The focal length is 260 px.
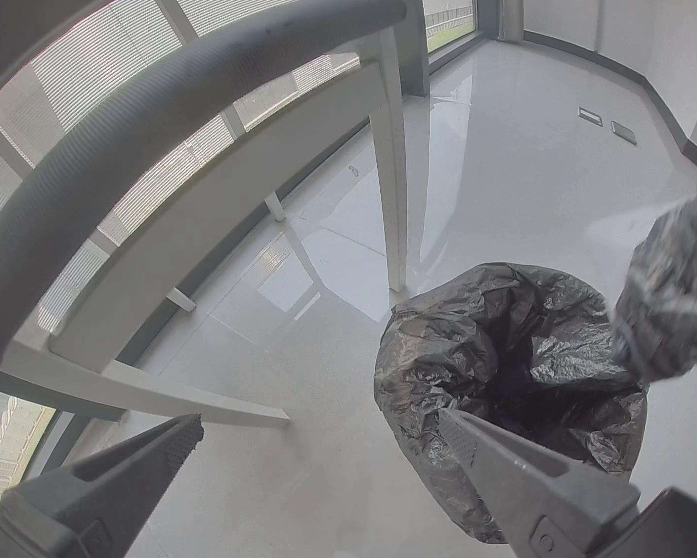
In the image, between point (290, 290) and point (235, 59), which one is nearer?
point (235, 59)

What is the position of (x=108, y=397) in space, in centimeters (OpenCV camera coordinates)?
(-16.1, 8.0, 11.6)

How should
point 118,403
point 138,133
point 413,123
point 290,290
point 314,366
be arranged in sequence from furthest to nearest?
point 413,123 > point 290,290 > point 314,366 > point 118,403 > point 138,133

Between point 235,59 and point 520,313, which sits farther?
point 520,313

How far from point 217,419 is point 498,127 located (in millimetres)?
1080

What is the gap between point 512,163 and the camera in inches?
25.60

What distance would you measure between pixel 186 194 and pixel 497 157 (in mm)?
832

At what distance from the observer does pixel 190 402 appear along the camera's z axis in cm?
18.4

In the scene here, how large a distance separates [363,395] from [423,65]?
1.146 m

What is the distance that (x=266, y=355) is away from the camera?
471mm

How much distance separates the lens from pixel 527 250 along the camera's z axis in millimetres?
505

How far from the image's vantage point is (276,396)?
1.395ft

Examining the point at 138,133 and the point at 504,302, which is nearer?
the point at 138,133

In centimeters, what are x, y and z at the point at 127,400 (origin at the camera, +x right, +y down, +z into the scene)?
(-15.6, 8.7, 12.9)

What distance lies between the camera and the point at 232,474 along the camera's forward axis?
0.353 meters

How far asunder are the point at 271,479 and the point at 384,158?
0.506 metres

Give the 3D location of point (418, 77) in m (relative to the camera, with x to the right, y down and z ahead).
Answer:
(0.302, -0.799, 0.867)

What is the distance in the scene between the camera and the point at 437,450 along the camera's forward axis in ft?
0.523

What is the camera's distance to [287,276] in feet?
1.847

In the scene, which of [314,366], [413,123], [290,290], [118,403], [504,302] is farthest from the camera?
[413,123]

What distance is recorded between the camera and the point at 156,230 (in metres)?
0.110

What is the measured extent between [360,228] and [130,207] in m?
0.537

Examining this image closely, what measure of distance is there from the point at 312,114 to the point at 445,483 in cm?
27.3
